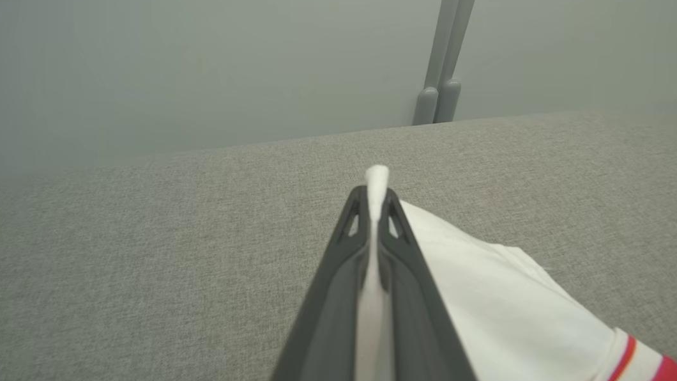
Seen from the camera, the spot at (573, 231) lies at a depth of 8 inches.
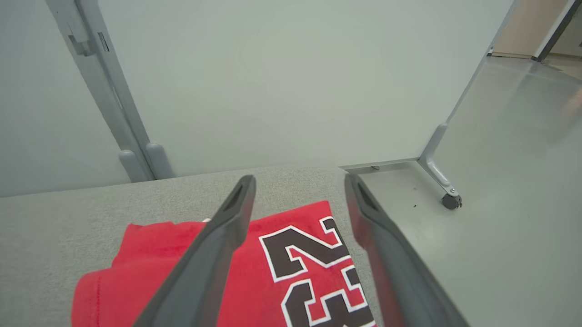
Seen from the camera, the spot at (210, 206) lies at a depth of 11 inches.
